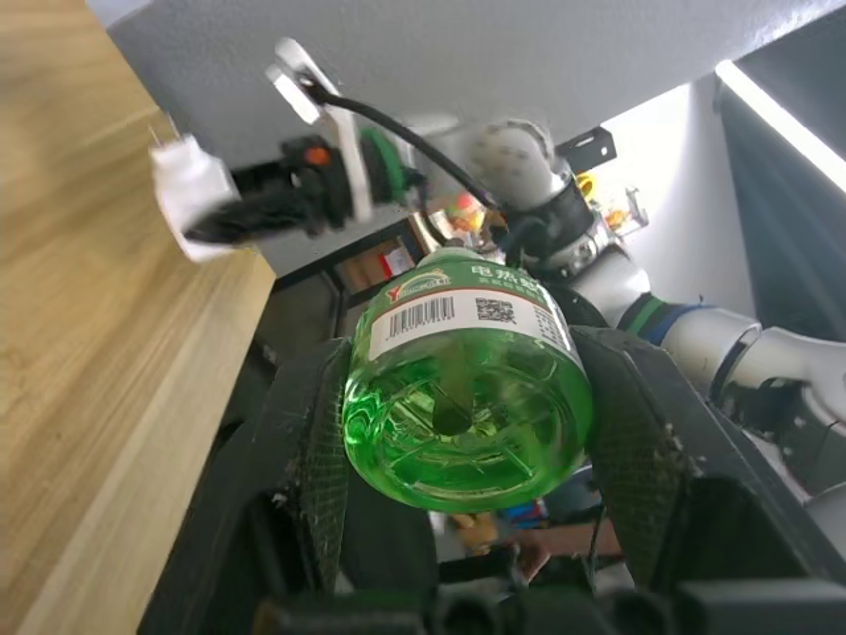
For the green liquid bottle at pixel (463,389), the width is 4.2 centimetres.
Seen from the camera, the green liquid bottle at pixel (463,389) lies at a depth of 8.7 centimetres.
